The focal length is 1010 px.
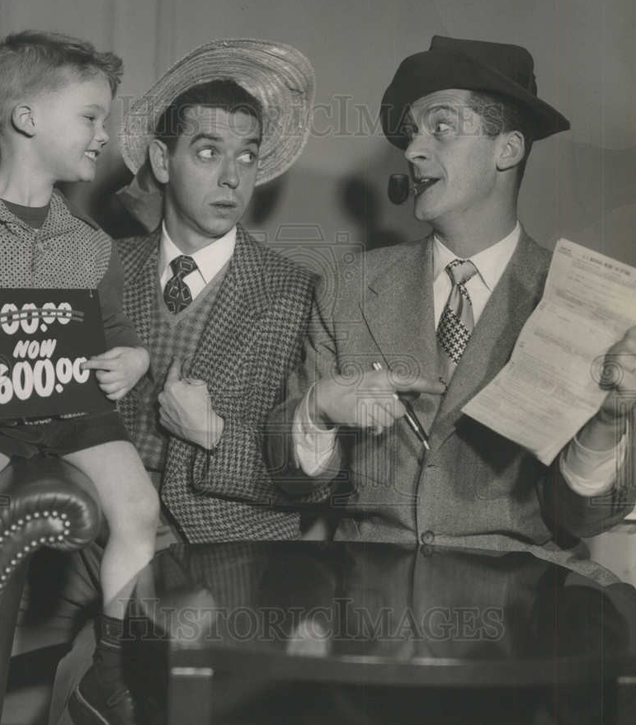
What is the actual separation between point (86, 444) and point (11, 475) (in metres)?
0.20

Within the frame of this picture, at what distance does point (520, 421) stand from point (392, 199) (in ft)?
1.81

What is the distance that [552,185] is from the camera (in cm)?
219

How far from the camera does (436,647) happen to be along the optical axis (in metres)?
2.02

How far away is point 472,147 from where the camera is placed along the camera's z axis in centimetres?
217

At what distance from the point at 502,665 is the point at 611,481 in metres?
0.49

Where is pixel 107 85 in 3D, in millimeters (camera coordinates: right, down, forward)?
(-446, -587, 2136)

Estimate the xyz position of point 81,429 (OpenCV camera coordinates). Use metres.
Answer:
(-0.49, 0.14, 2.06)

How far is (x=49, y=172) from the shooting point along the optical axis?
2.11 meters

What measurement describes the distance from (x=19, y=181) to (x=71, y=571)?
32.9 inches

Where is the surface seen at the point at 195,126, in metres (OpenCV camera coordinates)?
(-0.26, -0.51, 2.16)

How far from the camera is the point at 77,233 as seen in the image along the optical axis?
2.13 meters

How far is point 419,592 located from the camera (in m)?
2.06

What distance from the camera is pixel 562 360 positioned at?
216cm

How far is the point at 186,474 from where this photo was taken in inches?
84.5

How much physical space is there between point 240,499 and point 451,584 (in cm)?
48

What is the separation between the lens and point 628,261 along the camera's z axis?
2.24m

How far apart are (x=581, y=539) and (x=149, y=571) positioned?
3.04 ft
